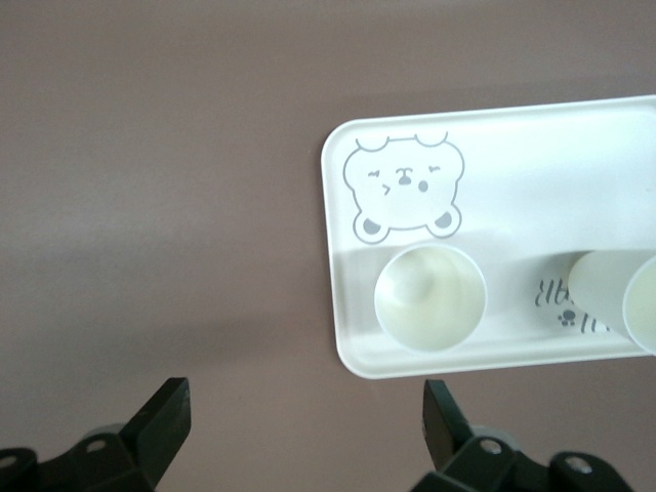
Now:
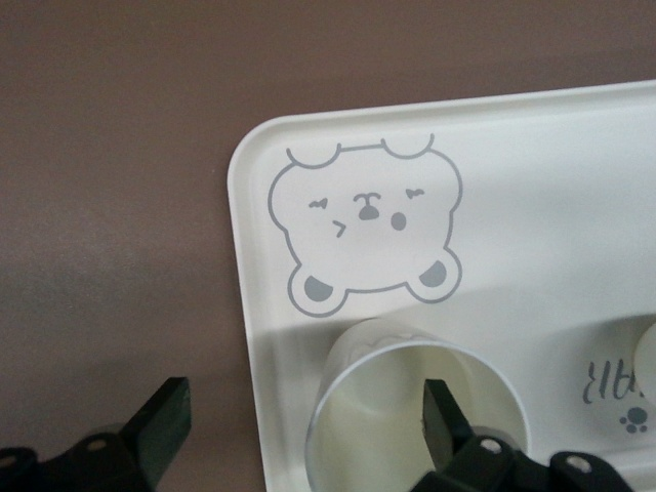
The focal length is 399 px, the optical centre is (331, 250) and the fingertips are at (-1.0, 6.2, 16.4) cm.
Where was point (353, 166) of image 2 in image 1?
[396, 151]
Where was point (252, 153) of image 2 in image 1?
[335, 141]
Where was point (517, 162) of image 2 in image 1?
[500, 151]
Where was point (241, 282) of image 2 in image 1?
[327, 221]
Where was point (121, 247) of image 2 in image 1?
[247, 203]
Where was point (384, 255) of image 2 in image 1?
[413, 207]
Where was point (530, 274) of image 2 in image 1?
[505, 222]
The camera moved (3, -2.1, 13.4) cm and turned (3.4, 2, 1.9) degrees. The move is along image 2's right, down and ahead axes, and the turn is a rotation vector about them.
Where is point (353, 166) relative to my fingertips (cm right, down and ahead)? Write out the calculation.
Match in image 1: (396, 151)
Lens distortion: small, but there's too little parallax to triangulate reliably
Estimated depth ~ 21.0 cm
Right of the camera = (x - centre x) * depth / focal length = (353 - 331) * 21.0 / 399 = 1.2 cm
Down from the camera = (y - centre y) * depth / focal length = (166 - 250) * 21.0 / 399 = -4.4 cm
From the fingertips = (right, down, depth) - fingertips = (1.2, -4.4, 21.0) - (-1.0, 6.2, 16.4) = (2.2, -10.6, 4.6) cm
Between the fingers? no
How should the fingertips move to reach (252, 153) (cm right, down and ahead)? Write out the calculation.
Match in image 1: (335, 141)
Lens distortion: small
Without the rotation = (335, 141) rotated by (-3.4, -2, -1.9) degrees = (318, 166)
Shift in x = 318 - 252 = 66 px
Pixels from centre = 318 - 331 = -13 px
Depth = (focal length * move right - pixels from centre * move ahead) / shift = (399 * 3 - (-13) * 13.4) / 66 = (1197 - (-174.2)) / 66 = 1371.2 / 66 = 20.8 cm
Right of the camera = (x - centre x) * depth / focal length = (252 - 331) * 20.8 / 399 = -4.1 cm
Down from the camera = (y - centre y) * depth / focal length = (153 - 250) * 20.8 / 399 = -5.1 cm
From the fingertips = (right, down, depth) - fingertips = (-4.1, -5.1, 20.8) - (-1.0, 6.2, 16.4) = (-3.1, -11.3, 4.4) cm
Between the fingers? no
